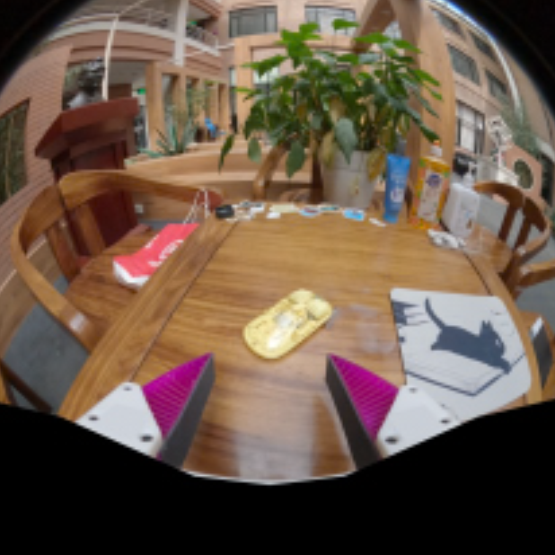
How far does the camera sit from the spot at (187, 327)? Measure in millimeters. Number only. Answer: 265
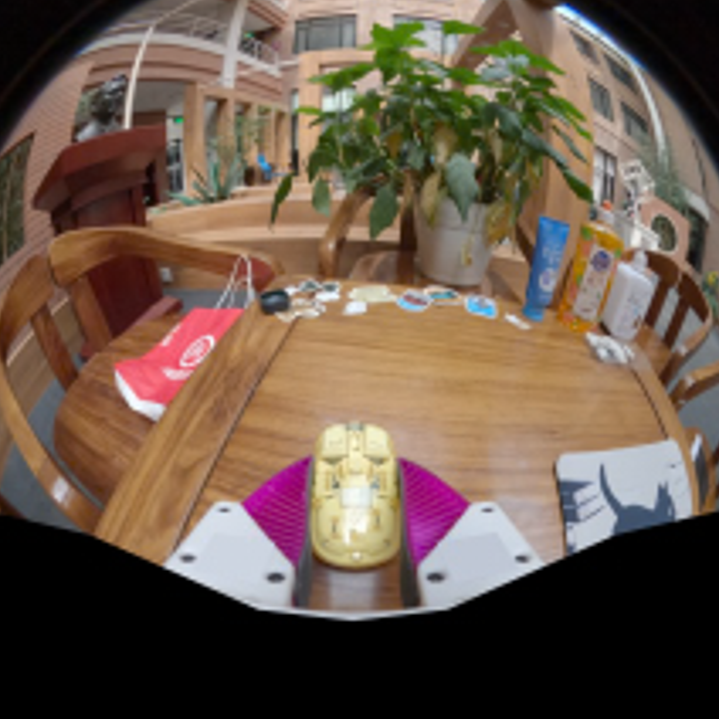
How far does the camera sit from the spot at (554, 195)? Measure in millimeters. Number only. Answer: 1069
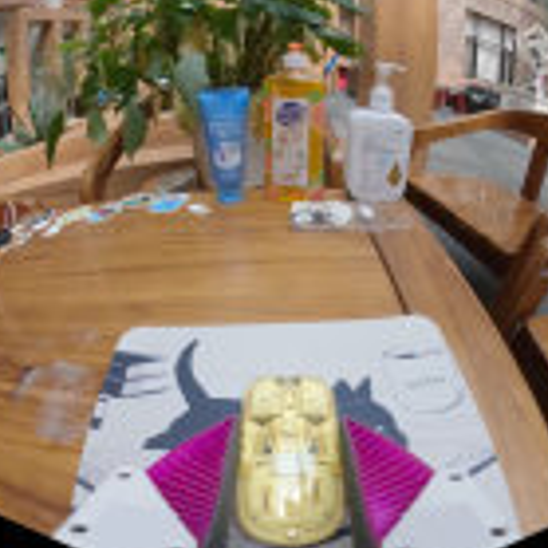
How far does the camera sit from the spot at (1, 352)? Measure in millimeters. Number only. Answer: 245
